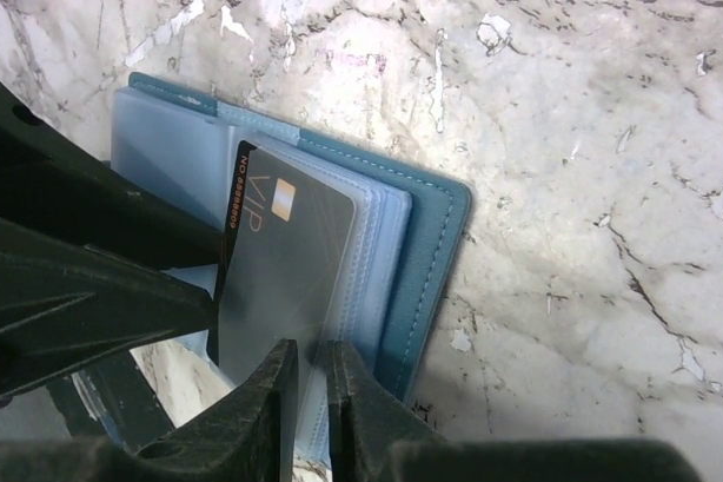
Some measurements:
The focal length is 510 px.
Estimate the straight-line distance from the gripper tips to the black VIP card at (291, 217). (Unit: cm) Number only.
4.0
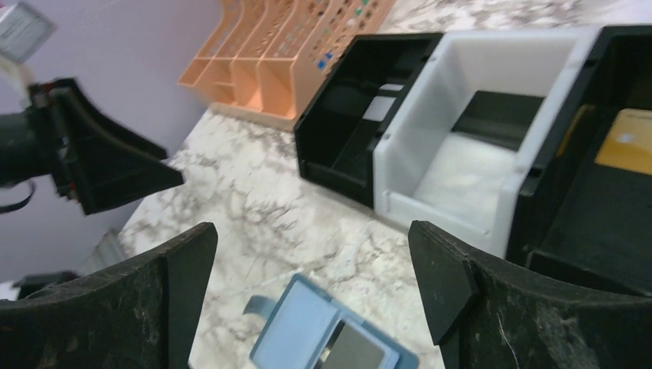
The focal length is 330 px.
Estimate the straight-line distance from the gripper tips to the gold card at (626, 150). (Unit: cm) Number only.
26.4
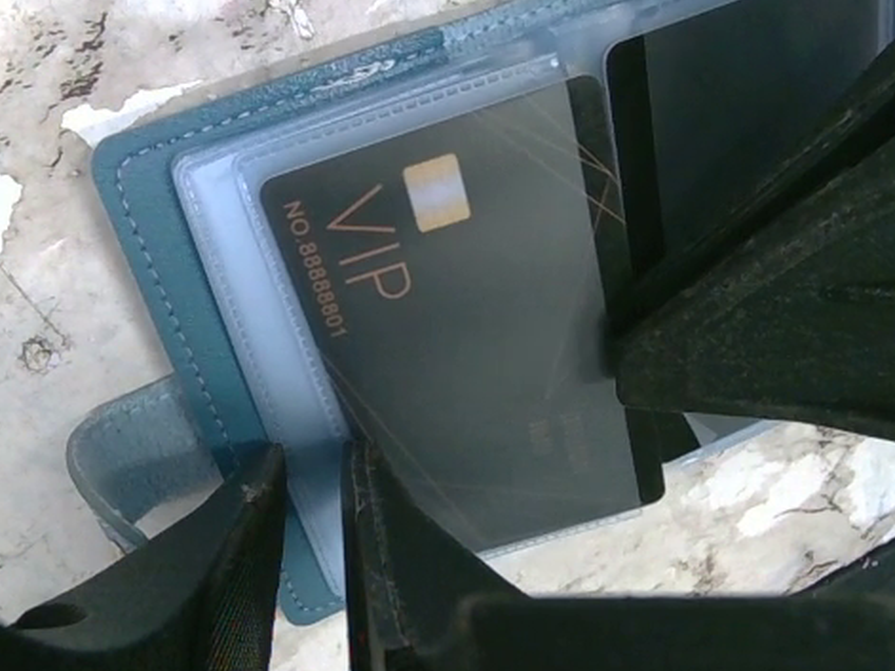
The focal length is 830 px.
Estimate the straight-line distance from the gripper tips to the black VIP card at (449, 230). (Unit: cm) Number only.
4.7
